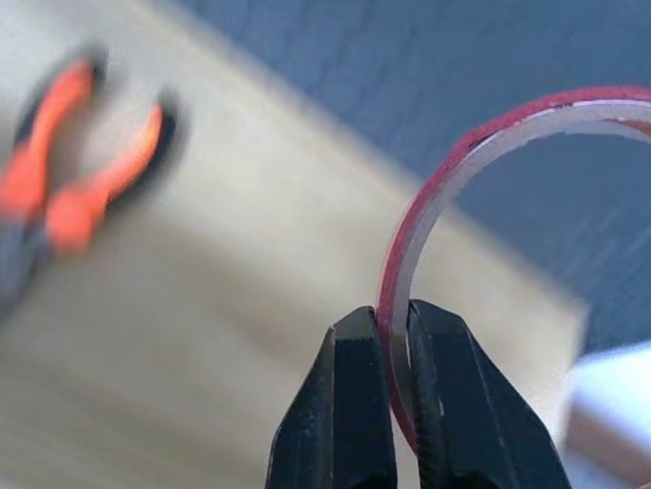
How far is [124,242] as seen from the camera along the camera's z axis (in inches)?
9.89

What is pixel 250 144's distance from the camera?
31.1cm

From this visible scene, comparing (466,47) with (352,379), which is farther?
(466,47)

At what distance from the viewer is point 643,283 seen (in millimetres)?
335

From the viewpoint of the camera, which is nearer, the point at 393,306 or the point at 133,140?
the point at 393,306

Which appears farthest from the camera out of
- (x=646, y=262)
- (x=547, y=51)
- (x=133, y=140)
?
(x=646, y=262)

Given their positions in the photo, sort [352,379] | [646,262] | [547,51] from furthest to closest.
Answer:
[646,262]
[547,51]
[352,379]

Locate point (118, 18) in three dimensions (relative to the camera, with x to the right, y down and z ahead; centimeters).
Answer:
(-10.9, -11.9, 29.2)

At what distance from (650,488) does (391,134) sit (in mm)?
243

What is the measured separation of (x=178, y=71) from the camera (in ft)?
0.99

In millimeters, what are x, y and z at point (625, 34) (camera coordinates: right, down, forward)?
(123, -86, 218)

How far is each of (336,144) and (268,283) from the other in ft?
0.32

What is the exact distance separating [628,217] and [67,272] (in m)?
0.29

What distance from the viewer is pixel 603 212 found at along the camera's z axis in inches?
11.77

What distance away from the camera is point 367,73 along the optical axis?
27.9 centimetres

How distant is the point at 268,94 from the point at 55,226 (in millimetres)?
137

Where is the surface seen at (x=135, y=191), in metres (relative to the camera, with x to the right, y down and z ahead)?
(-0.092, -0.025, 0.263)

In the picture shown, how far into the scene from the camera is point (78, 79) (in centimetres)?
26.8

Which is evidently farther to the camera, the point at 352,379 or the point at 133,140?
the point at 133,140

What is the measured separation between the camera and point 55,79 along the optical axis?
0.864 ft

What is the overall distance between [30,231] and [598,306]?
1.136ft

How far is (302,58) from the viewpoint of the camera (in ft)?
0.94

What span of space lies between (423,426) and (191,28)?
0.28 meters
